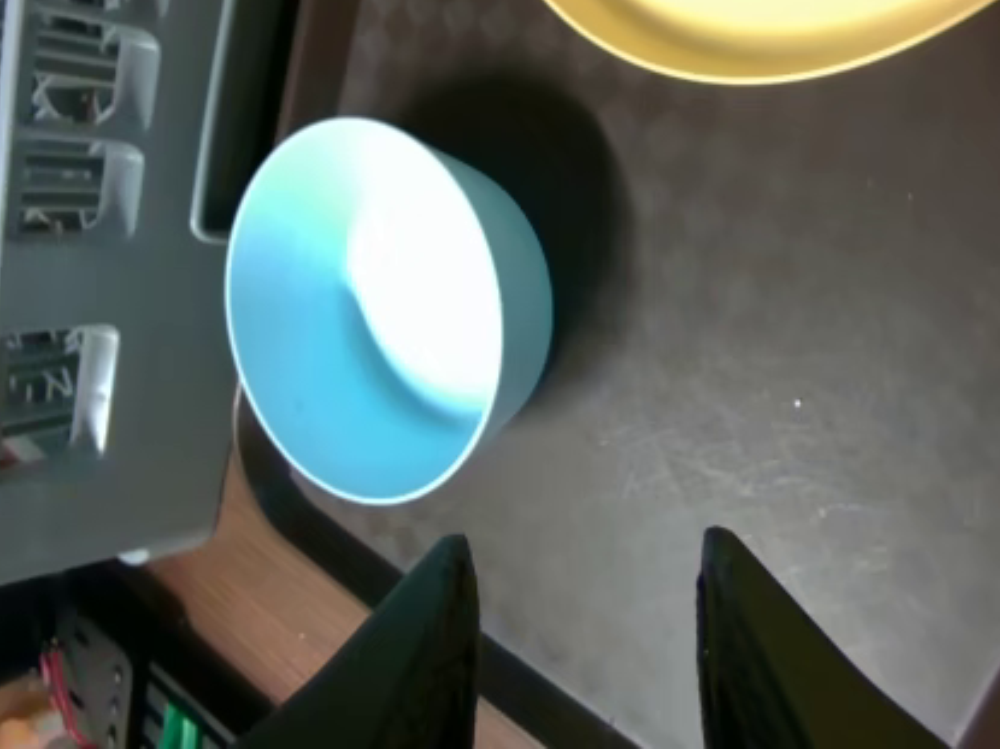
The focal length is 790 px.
(1) to reach the light-blue bowl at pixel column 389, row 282 do the jaws go right?
Solution: nope
(2) Along the gripper's pointing direction, how far is the fingertip plane from the light-blue bowl? Answer in mm. Digits only.
Solution: 198
